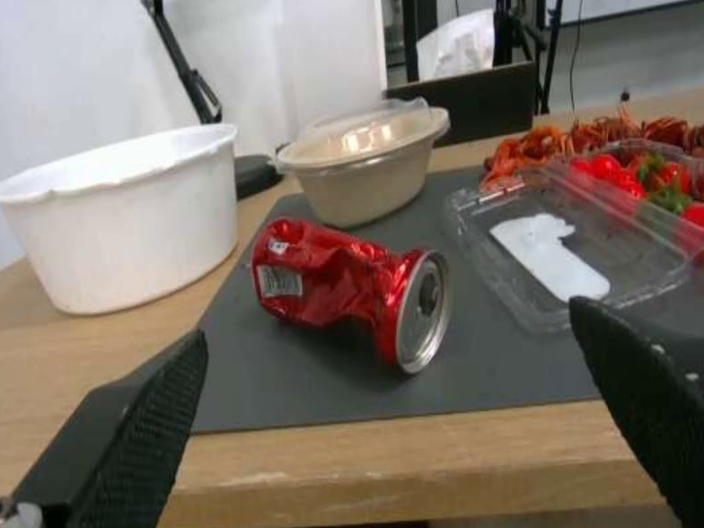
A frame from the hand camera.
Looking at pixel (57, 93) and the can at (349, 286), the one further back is pixel (57, 93).
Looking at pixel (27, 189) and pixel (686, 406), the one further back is pixel (27, 189).
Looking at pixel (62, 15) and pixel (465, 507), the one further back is pixel (62, 15).
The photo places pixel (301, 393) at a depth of two hundred forty-one millimetres.
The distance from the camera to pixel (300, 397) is two hundred thirty-eight millimetres.
